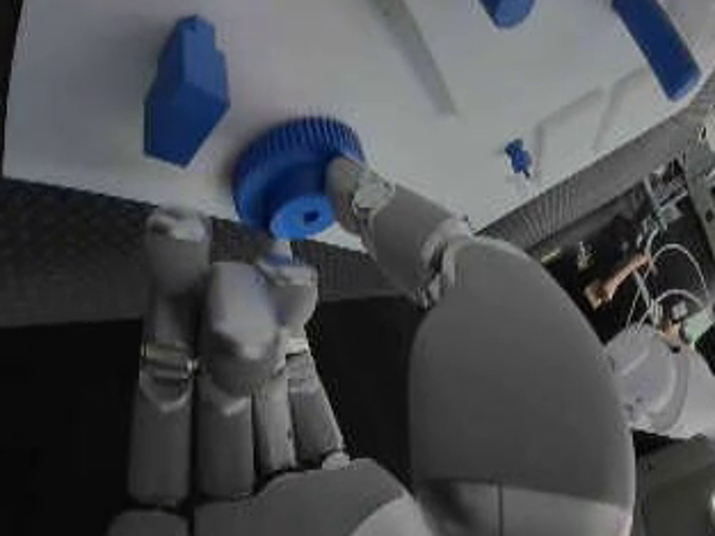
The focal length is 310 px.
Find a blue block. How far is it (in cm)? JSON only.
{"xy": [188, 87], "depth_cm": 5.3}
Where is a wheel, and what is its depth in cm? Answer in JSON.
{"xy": [293, 176], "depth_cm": 11.5}
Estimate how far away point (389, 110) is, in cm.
12.3
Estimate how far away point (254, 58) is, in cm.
8.1
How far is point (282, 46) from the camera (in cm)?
8.1
